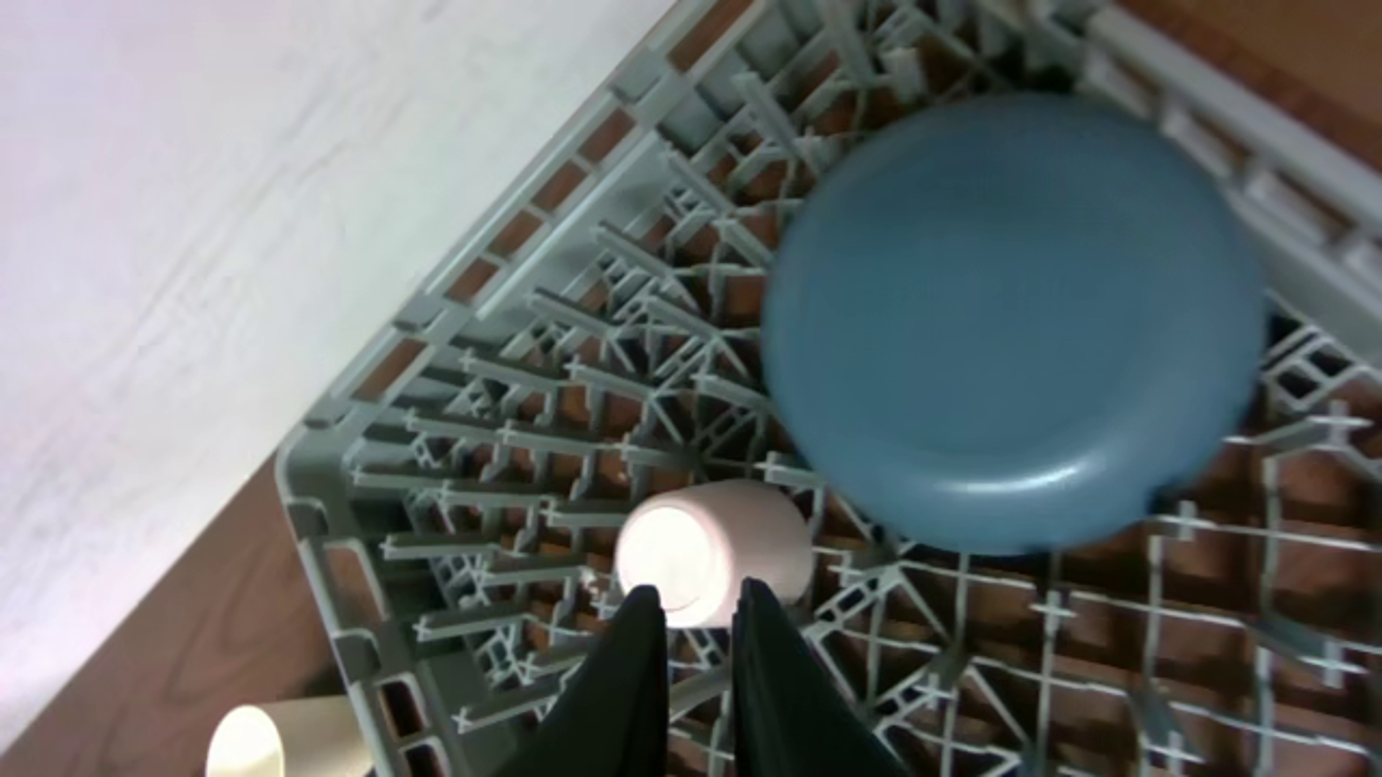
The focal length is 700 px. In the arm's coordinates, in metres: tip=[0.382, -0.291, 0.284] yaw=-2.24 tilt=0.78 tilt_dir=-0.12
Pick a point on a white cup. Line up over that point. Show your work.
White cup: pixel (713, 536)
Going straight down, the gripper lands at: (950, 568)
Gap right in the picture ≈ -0.082 m
Gap up in the picture ≈ 0.015 m
Picture right, in the arm's axes = (cos(yaw), sin(yaw)) = (cos(-2.24), sin(-2.24)) = (-0.620, -0.784)
Picture up, in the arm's axes = (-sin(yaw), cos(yaw)) = (0.784, -0.620)
Move = gap right · picture right + gap up · picture up = -0.082 · (-0.620, -0.784) + 0.015 · (0.784, -0.620) = (0.063, 0.055) m
Target = tip + move = (0.382, -0.291) + (0.063, 0.055) = (0.445, -0.236) m
Distance to move = √(0.063² + 0.055²) = 0.084 m
Lined up before moving (within 0.02 m)? 0.084 ≥ 0.02, so no
